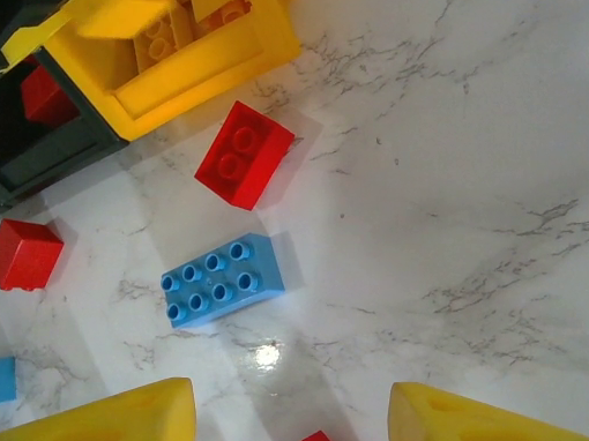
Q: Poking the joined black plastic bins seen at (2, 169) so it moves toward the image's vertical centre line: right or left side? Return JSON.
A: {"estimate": "left"}
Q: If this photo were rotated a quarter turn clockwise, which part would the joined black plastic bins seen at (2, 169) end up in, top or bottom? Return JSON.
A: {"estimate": "top"}
